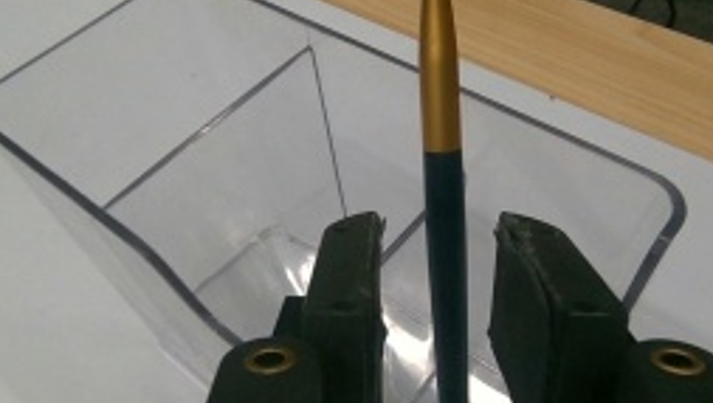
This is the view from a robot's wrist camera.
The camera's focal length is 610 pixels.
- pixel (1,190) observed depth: 10.4 in
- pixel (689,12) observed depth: 54.9 in
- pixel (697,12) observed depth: 54.7 in
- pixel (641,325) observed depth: 7.4 in
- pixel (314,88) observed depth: 5.8 in
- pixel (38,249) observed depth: 9.4 in
